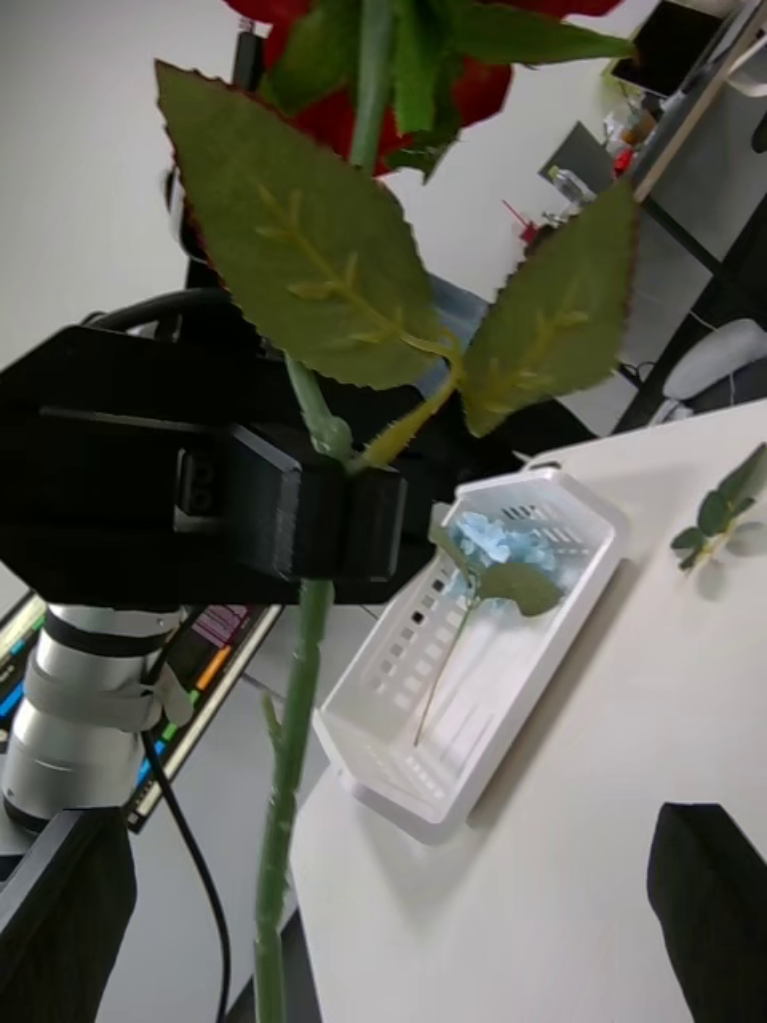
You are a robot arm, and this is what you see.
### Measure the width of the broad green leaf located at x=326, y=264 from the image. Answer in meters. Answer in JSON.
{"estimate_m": 0.028}

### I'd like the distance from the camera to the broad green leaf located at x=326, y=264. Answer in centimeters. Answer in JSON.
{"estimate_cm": 10.3}

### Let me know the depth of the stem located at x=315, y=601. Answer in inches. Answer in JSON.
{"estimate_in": 4.7}

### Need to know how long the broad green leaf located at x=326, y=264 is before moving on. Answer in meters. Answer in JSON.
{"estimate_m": 0.050}

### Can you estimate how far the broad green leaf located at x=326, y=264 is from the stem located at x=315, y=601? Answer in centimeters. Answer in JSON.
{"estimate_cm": 6.1}

